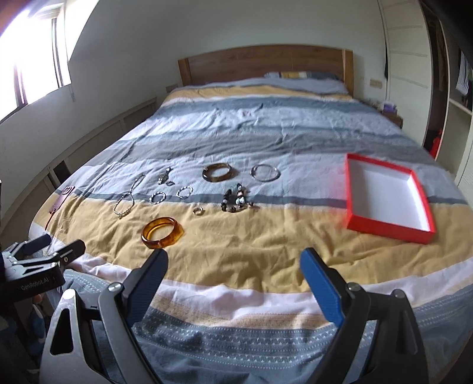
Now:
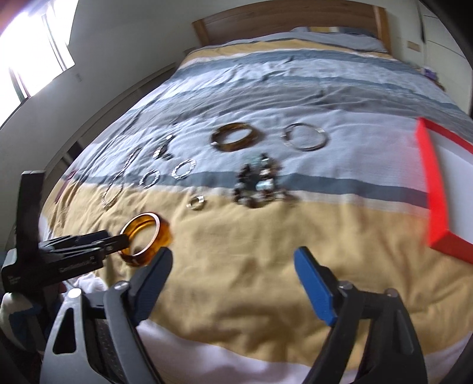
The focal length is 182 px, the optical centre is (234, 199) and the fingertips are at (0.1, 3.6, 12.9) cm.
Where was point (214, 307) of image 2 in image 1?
[218, 258]
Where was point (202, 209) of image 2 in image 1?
[202, 214]
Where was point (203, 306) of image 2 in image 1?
[211, 259]
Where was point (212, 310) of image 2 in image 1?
[216, 260]
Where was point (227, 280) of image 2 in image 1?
[224, 244]
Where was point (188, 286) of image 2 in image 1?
[201, 250]
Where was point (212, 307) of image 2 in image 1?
[217, 258]
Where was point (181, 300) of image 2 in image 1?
[196, 260]
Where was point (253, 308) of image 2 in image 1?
[240, 256]
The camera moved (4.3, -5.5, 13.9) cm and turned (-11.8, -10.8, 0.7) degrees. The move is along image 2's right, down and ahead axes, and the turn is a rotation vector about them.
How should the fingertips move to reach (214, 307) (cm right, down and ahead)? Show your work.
In image 1: (218, 258)
Lens distortion: too large to triangulate
Depth by eye ≈ 13.3 cm
Right of the camera ≈ -1.6 cm
Down from the camera ≈ 9.1 cm
From the fingertips = (right, down, depth) - fingertips = (-1.6, 9.1, 13.3) - (0.1, 3.6, 12.9) = (-1.7, 5.5, 0.4) cm
Would the fingertips close on that exact spot? no
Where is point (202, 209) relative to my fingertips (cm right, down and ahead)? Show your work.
In image 1: (202, 214)
Lens distortion: small
With the camera's turn undone = (202, 214) rotated by (11.8, 10.8, -0.7) degrees = (237, 176)
Parallax in x = 237 - 202 = 35 px
Pixels from centre = 237 - 234 = 3 px
Depth = (focal length * move right - pixels from centre * move ahead) / parallax = (182 * 4.3 - 3 * 13.9) / 35 = (782.6 - 41.7) / 35 = 740.9 / 35 = 21.2 cm
Right of the camera = (x - centre x) * depth / focal length = (202 - 234) * 21.2 / 182 = -3.7 cm
Down from the camera = (y - centre y) * depth / focal length = (209 - 199) * 21.2 / 182 = 1.2 cm
From the fingertips = (right, down, depth) - fingertips = (-3.7, 1.2, 21.2) - (0.1, 3.6, 12.9) = (-3.8, -2.4, 8.3) cm
Would the fingertips close on that exact spot? no
